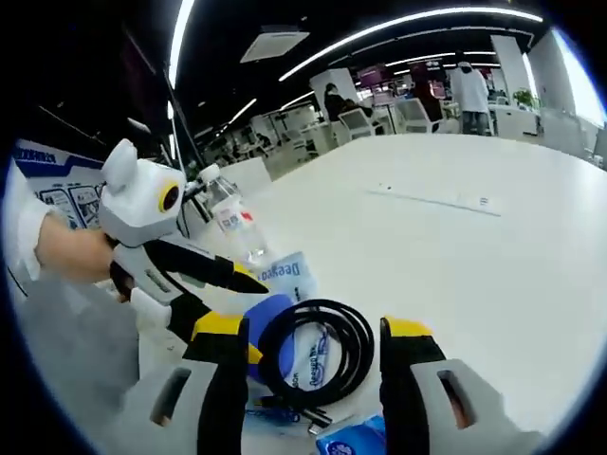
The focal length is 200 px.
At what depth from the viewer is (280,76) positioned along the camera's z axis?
3945 mm

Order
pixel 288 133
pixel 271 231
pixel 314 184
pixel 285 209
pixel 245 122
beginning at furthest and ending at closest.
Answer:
pixel 288 133 > pixel 245 122 > pixel 314 184 > pixel 285 209 > pixel 271 231

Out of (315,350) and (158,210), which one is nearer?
(158,210)

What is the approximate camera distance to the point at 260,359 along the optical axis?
6.08 inches

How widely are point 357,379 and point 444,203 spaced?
29.8 centimetres

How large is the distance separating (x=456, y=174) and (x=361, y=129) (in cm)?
268.0

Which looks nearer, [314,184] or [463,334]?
[463,334]

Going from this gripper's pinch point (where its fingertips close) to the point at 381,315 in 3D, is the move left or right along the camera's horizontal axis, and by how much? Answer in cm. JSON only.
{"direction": "right", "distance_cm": 5.7}

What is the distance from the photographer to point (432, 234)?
0.785ft

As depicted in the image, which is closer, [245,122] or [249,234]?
[249,234]

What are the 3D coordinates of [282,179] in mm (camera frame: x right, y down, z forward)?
(-118, -198, 753)

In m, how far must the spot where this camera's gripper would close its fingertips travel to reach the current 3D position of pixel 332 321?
0.057

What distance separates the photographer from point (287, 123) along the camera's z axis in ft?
16.176

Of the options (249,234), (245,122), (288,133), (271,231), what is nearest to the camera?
(249,234)

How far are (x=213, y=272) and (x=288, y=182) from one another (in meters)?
0.537

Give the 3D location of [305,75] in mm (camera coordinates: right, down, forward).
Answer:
(-186, -4308, 4305)

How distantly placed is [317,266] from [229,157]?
5353 mm

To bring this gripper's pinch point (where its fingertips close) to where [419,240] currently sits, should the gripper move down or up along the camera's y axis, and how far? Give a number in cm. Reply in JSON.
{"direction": "up", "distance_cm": 4.2}

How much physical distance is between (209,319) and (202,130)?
18.276 ft

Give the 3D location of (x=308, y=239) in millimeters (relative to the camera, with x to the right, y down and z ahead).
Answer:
(-6, 15, 338)

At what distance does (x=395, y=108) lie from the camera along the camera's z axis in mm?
2759

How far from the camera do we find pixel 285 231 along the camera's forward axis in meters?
0.389

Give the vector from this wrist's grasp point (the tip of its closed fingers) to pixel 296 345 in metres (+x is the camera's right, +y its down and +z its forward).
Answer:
(-0.027, 0.059, 0.046)

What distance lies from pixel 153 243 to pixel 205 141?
5420 millimetres

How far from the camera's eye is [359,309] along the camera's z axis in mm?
191

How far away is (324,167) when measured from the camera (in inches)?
27.55

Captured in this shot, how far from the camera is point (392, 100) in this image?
2.692 m
